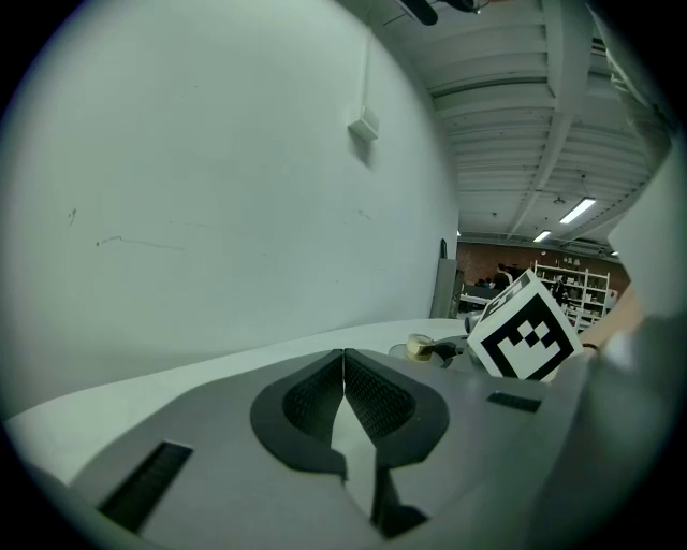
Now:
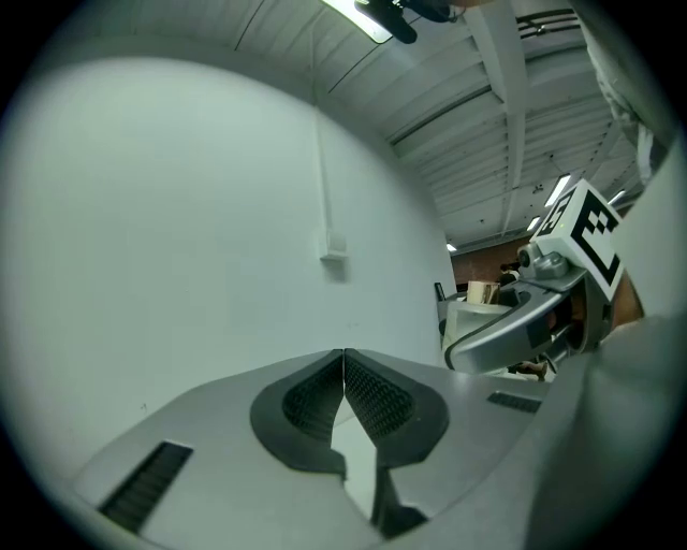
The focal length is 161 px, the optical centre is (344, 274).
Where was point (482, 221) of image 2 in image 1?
[494, 215]
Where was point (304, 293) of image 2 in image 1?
[323, 147]
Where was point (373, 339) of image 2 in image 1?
[379, 246]
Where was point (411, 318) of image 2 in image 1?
[416, 254]
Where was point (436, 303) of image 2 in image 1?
[438, 259]
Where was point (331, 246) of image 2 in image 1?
[363, 116]
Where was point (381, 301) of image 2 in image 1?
[395, 213]
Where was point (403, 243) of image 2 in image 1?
[424, 179]
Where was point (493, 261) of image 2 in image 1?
[491, 258]
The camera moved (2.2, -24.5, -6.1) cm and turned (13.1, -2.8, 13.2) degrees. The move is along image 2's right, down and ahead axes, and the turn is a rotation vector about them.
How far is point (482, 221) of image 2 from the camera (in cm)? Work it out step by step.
Same point in image 1: (494, 215)
Lens distortion: too large to triangulate
Estimated depth ≈ 311.8 cm
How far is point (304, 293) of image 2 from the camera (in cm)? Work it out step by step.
Same point in image 1: (323, 147)
Lens distortion: too large to triangulate
Estimated depth ≈ 42.6 cm
